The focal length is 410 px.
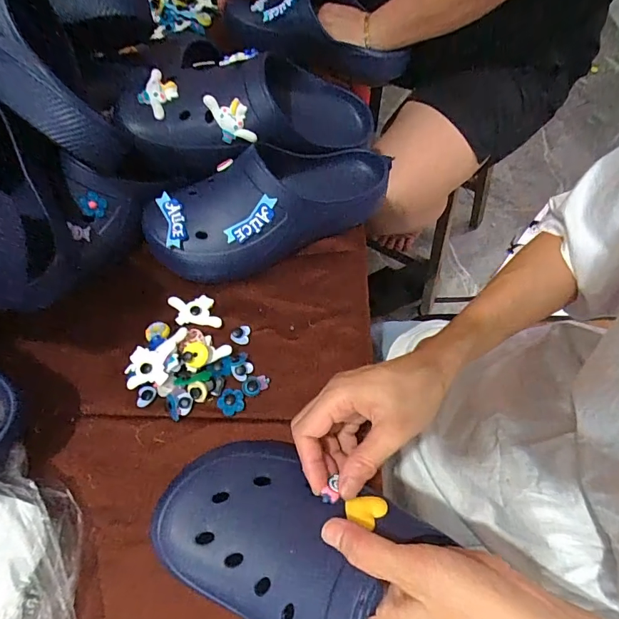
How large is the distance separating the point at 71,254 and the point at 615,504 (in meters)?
0.513

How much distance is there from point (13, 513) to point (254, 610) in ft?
0.671

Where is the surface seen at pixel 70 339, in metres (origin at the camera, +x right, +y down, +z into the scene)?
(-0.254, 0.031, 0.440)

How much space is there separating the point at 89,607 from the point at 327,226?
405 millimetres

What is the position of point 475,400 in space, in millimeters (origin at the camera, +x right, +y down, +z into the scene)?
(179, 98, 447)

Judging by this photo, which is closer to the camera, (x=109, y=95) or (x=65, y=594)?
(x=65, y=594)

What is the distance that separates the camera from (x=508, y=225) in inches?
52.54

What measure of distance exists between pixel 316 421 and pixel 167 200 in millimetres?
284

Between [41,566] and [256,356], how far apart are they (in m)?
0.231

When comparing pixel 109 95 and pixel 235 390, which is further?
pixel 109 95

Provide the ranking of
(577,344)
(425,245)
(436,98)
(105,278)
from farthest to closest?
(425,245) > (436,98) > (105,278) > (577,344)

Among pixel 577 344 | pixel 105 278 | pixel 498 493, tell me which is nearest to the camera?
pixel 498 493

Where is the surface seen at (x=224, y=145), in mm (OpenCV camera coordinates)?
(-90, -175, 443)

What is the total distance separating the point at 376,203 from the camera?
18.99 inches

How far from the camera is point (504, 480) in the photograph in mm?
378

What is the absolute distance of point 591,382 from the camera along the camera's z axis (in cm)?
29.1

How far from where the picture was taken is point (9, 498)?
1.050 ft

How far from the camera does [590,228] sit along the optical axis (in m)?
0.349

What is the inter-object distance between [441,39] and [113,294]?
0.567 metres

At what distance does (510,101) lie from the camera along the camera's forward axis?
0.668 metres

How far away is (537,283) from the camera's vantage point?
356 mm

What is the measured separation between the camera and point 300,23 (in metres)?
0.612

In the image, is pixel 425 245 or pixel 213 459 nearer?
pixel 213 459
